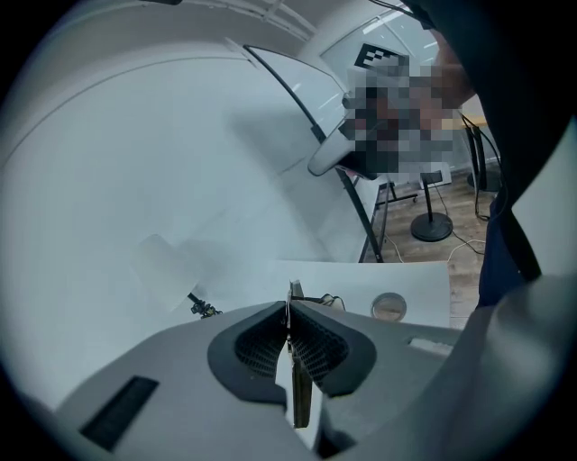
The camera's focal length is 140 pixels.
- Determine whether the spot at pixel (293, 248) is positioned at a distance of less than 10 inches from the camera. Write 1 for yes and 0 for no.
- 0
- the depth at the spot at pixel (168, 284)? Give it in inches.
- 9.7 inches
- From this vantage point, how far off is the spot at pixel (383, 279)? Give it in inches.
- 10.0 inches
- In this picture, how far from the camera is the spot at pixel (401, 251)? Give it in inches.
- 40.5 inches
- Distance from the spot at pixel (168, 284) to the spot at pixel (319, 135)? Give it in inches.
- 28.4 inches
